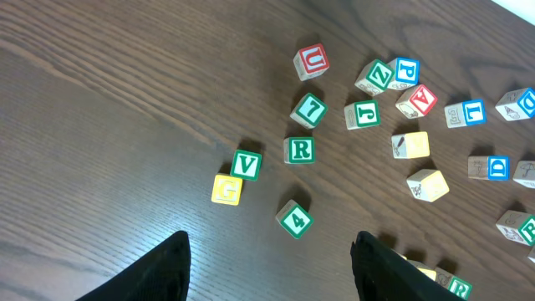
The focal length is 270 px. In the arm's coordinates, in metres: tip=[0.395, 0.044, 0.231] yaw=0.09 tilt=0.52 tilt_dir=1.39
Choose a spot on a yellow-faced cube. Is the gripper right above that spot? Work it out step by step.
Yellow-faced cube: at (226, 192)
Spot straight below the gripper: (239, 189)
Gap right in the picture ≈ -0.014 m
Gap up in the picture ≈ -0.004 m
Picture right, in the arm's axes = (cos(yaw), sin(yaw)) = (cos(0.09), sin(0.09)) = (0.996, 0.090)
Picture up, in the arm's axes = (-sin(yaw), cos(yaw)) = (-0.090, 0.996)
Move = gap right × picture right + gap up × picture up = -0.014 × (0.996, 0.090) + (-0.004) × (-0.090, 0.996) = (-0.014, -0.005) m
New position = tip + move = (0.395, 0.044) + (-0.014, -0.005) = (0.381, 0.039) m
Length of the move = √((-0.014)² + (-0.005)²) = 0.015 m
Lined up (within 0.02 m)? 0.015 < 0.02, so yes
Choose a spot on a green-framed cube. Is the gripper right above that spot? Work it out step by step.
Green-framed cube: at (247, 160)
Spot straight below the gripper: (239, 189)
Gap right in the picture ≈ 0.009 m
Gap up in the picture ≈ 0.032 m
Picture right, in the arm's axes = (cos(yaw), sin(yaw)) = (cos(0.09), sin(0.09)) = (0.996, 0.090)
Picture up, in the arm's axes = (-sin(yaw), cos(yaw)) = (-0.090, 0.996)
Move = gap right × picture right + gap up × picture up = 0.009 × (0.996, 0.090) + 0.032 × (-0.090, 0.996) = (0.006, 0.033) m
New position = tip + move = (0.395, 0.044) + (0.006, 0.033) = (0.401, 0.077) m
Length of the move = √(0.006² + 0.033²) = 0.034 m
Lined up (within 0.02 m)? 0.034 ≥ 0.02, so no
